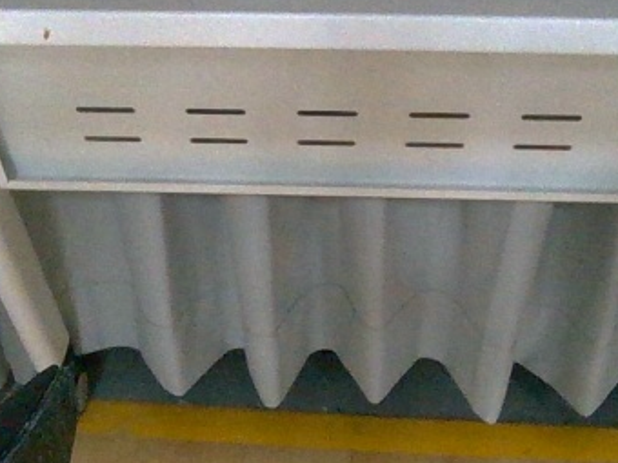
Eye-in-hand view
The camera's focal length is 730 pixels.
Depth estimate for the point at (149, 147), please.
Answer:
59.0 centimetres
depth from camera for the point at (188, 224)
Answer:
72.5 centimetres
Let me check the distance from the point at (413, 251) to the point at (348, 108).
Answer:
18.3 centimetres
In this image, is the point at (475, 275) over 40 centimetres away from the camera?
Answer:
yes
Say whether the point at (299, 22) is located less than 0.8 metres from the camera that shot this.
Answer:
yes
